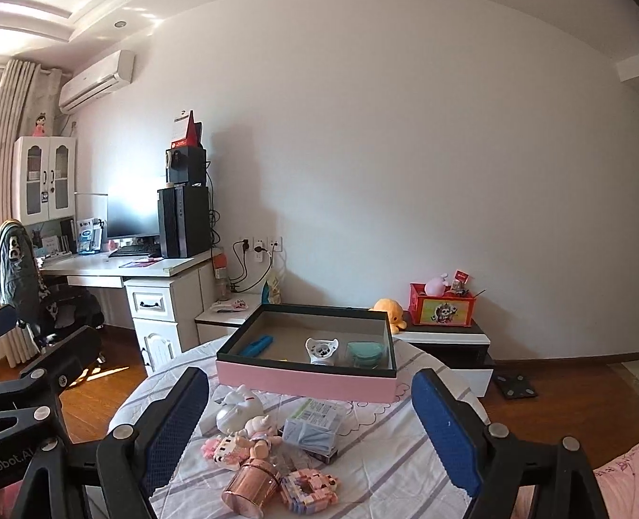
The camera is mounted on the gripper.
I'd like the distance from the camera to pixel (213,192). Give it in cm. 162.6
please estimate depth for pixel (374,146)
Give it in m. 1.485
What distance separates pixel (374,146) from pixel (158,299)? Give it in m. 1.330
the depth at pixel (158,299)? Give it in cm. 118.3
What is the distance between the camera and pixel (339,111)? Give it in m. 1.473
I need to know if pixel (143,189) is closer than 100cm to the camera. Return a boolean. false
